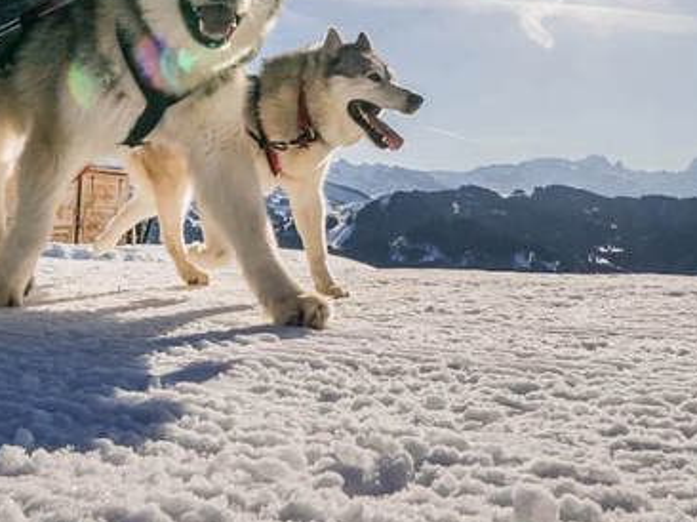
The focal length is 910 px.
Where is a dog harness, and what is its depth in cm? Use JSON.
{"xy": [151, 98], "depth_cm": 157.9}
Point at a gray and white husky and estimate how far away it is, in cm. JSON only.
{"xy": [132, 90], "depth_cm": 158.8}
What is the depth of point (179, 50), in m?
1.582
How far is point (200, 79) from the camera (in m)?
1.612
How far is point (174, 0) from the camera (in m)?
1.565
